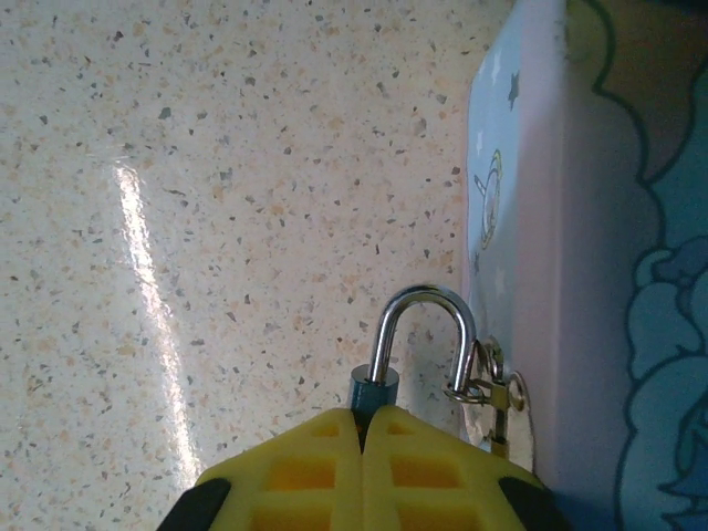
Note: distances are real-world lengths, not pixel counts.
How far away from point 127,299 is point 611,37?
0.142 meters

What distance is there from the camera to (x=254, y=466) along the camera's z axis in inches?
2.63

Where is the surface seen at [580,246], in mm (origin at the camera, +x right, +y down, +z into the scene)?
(32, -3, 61)

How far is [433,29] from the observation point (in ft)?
0.420

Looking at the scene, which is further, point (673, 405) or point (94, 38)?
point (94, 38)

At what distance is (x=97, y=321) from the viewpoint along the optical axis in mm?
141

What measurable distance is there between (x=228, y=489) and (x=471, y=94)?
4.48 inches

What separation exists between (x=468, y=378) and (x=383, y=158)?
71mm

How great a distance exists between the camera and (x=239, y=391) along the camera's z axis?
14.0cm

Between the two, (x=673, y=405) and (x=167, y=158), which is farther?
(x=167, y=158)

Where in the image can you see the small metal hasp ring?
[487, 392]

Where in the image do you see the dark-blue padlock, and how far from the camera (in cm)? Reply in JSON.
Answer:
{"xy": [373, 389], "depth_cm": 9.1}

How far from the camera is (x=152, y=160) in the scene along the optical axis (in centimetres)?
13.6

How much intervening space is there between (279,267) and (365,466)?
8.1 centimetres

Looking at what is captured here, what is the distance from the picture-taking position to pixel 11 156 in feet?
0.455

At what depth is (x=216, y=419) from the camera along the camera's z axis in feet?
0.463

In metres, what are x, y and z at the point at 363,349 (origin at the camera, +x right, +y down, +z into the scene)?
(0.002, 0.025, 0.136)

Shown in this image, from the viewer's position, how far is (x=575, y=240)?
2.42 inches
